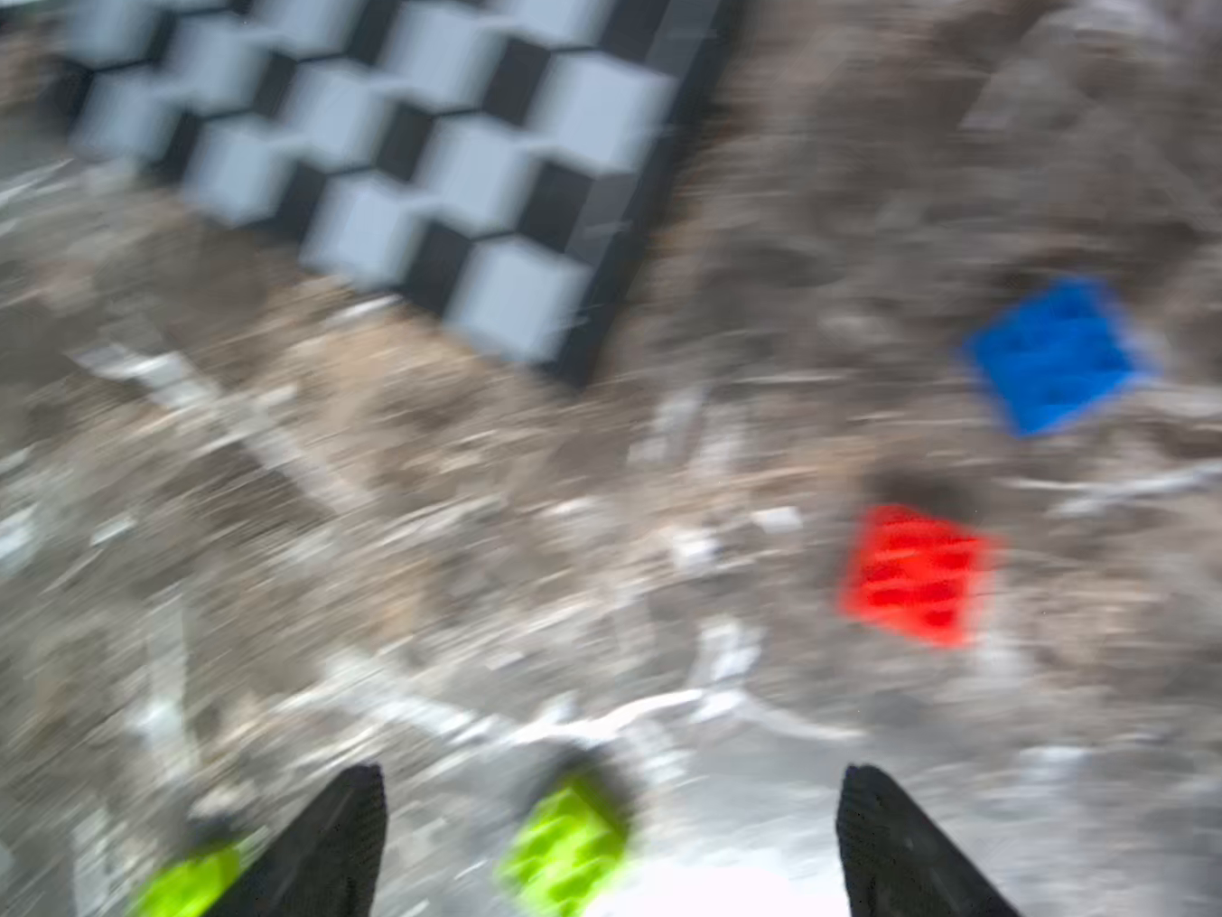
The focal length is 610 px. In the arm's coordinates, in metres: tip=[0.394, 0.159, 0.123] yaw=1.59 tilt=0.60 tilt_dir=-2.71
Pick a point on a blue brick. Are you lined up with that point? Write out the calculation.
Blue brick: pixel (1051, 356)
Going straight down, the gripper lands at: (700, 626)
Offset right in the picture ~ 0.101 m
Offset up in the picture ~ 0.079 m
Picture right, in the arm's axes = (cos(yaw), sin(yaw)) = (cos(1.59), sin(1.59)) = (-0.019, 1.000)
Picture up, in the arm's axes = (-sin(yaw), cos(yaw)) = (-1.000, -0.019)
Move = offset right * picture right + offset up * picture up = 0.101 * (-0.019, 1.000) + 0.079 * (-1.000, -0.019) = (-0.081, 0.099) m
New position = tip + move = (0.394, 0.159) + (-0.081, 0.099) = (0.313, 0.258) m
Length of the move = sqrt((-0.081)**2 + 0.099**2) = 0.128 m
Lined up (within 0.02 m)? 0.128 >= 0.02, so no
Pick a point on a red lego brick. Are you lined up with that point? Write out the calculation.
Red lego brick: pixel (918, 559)
Going straight down, the gripper lands at: (700, 626)
Offset right in the picture ~ 0.065 m
Offset up in the picture ~ 0.025 m
Picture right, in the arm's axes = (cos(yaw), sin(yaw)) = (cos(1.59), sin(1.59)) = (-0.019, 1.000)
Picture up, in the arm's axes = (-sin(yaw), cos(yaw)) = (-1.000, -0.019)
Move = offset right * picture right + offset up * picture up = 0.065 * (-0.019, 1.000) + 0.025 * (-1.000, -0.019) = (-0.026, 0.065) m
New position = tip + move = (0.394, 0.159) + (-0.026, 0.065) = (0.368, 0.224) m
Length of the move = sqrt((-0.026)**2 + 0.065**2) = 0.070 m
Lined up (within 0.02 m)? 0.070 >= 0.02, so no
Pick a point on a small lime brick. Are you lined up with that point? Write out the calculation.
Small lime brick: pixel (564, 861)
Going straight down, the gripper lands at: (700, 626)
Offset right in the picture ~ -0.041 m
Offset up in the picture ~ -0.068 m
Picture right, in the arm's axes = (cos(yaw), sin(yaw)) = (cos(1.59), sin(1.59)) = (-0.019, 1.000)
Picture up, in the arm's axes = (-sin(yaw), cos(yaw)) = (-1.000, -0.019)
Move = offset right * picture right + offset up * picture up = -0.041 * (-0.019, 1.000) + (-0.068) * (-1.000, -0.019) = (0.069, -0.040) m
New position = tip + move = (0.394, 0.159) + (0.069, -0.040) = (0.463, 0.119) m
Length of the move = sqrt(0.069**2 + (-0.040)**2) = 0.080 m
Lined up (within 0.02 m)? 0.080 >= 0.02, so no
